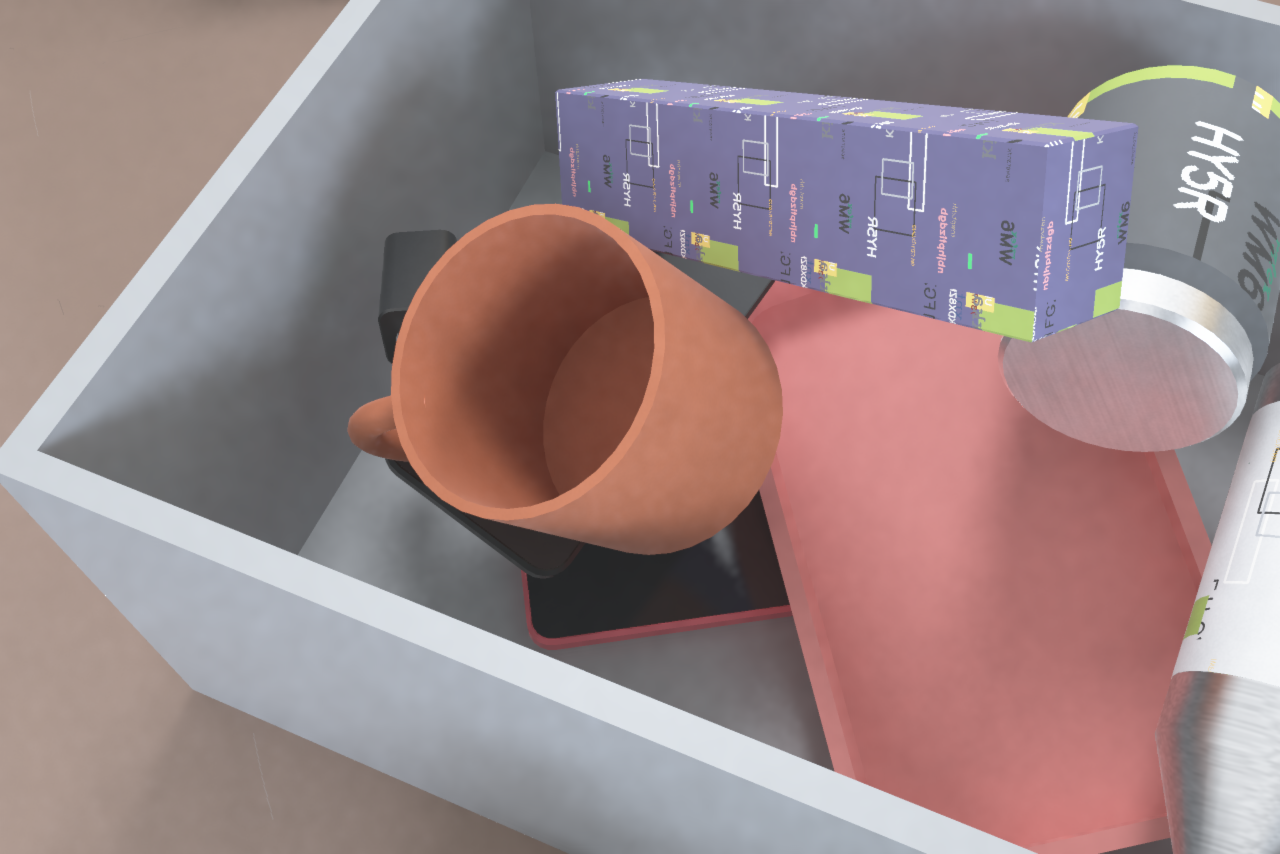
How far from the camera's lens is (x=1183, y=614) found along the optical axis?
1.375ft

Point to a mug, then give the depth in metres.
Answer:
(569, 382), 0.415 metres

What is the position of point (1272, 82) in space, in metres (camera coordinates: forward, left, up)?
(0.420, -0.210, 0.115)

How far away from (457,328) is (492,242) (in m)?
0.031

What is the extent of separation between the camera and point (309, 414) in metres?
0.463

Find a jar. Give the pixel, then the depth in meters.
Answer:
(1173,271), 0.345 meters

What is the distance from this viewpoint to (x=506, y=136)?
551 mm

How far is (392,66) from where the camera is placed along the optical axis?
1.424ft

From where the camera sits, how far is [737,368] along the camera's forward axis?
35.4 centimetres

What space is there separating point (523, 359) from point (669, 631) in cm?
13.0

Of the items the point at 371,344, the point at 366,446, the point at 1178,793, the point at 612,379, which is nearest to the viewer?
the point at 1178,793

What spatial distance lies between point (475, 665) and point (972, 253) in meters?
0.155

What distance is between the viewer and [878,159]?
1.054 ft

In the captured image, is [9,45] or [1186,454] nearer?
[1186,454]

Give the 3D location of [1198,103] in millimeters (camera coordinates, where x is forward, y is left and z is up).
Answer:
(374, -165, 96)

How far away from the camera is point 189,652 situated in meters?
0.414

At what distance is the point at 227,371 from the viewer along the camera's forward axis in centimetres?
40.0

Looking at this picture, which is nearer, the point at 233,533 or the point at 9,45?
the point at 233,533

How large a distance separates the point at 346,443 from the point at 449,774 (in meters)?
0.152
